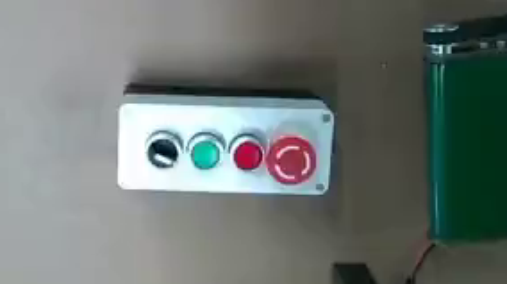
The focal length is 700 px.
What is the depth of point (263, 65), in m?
0.607
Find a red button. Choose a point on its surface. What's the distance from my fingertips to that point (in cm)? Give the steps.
Where the fingertips would meet: pixel (132, 274), depth ≈ 15.6 cm
Red button: pixel (291, 159), depth ≈ 53.2 cm
Forward = object depth − fingertip depth = 53.2 − 15.6 = 37.6 cm
Right of the fingertips ≈ 10.2 cm
Down from the fingertips ≈ 3.4 cm
Straight-line distance = √(forward² + right² + down²) = √(37.6² + 10.2² + 3.4²) = 39.1 cm
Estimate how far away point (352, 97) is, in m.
0.614
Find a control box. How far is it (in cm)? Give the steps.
Pixel: (184, 142)
Edge pixels: (117, 138), (331, 146)
Size in pixels = √((331 − 117)² + (146 − 138)²) = 214 px
Physical size ≈ 17.0 cm
Depth = focal length × physical size ÷ size in pixels = 700 × 17.0 ÷ 214 = 55.6 cm
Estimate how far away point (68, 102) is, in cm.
61.0
